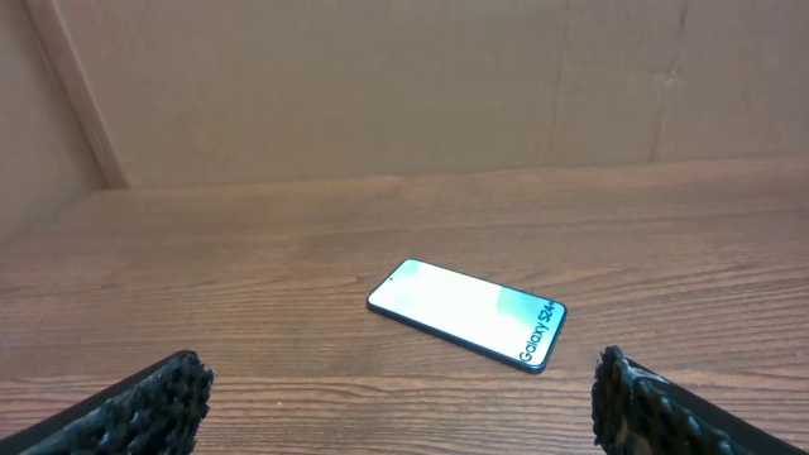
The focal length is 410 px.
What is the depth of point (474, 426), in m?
0.261
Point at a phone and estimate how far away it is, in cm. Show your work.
Location: (487, 316)
Opposite edges: (388, 276), (554, 341)
Apparent span = √((554 − 388)² + (341 − 276)²) = 178 px
Physical span ≈ 15.6 cm
Distance = focal length × physical span / apparent span = 410 × 15.6 / 178 = 35.9 cm
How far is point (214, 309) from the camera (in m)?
0.385
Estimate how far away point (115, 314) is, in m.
0.391
